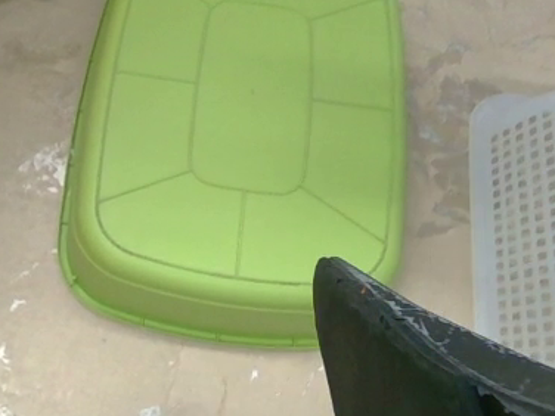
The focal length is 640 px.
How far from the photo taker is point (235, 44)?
19.55 inches

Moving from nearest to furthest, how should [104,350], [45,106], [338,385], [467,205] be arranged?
[338,385] → [104,350] → [45,106] → [467,205]

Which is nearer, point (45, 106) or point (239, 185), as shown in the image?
point (239, 185)

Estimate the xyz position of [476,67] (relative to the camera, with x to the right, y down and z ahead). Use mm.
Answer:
(184, -135, 635)

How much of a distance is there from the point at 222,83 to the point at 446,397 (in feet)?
1.374

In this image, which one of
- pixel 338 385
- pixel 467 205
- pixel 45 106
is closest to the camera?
pixel 338 385

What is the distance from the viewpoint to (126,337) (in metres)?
0.488

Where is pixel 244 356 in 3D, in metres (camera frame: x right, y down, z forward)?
(-0.028, 0.114, 0.504)

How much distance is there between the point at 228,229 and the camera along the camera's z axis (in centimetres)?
44.8

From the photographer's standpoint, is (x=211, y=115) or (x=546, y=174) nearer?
(x=211, y=115)

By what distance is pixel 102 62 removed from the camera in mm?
472

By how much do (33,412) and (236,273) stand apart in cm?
18.6

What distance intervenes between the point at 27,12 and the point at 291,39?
9.91 inches

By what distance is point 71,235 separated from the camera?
44.7 centimetres

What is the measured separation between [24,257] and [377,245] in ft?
0.890

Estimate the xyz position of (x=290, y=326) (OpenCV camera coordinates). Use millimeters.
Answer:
(7, 86, 481)

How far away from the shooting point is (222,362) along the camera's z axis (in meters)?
0.499

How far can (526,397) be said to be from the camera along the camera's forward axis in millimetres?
78

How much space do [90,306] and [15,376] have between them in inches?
3.01

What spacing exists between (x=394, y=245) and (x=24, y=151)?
308 mm

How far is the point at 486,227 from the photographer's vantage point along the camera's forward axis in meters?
0.582

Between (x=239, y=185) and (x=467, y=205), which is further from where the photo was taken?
(x=467, y=205)

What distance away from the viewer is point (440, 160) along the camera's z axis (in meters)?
0.595
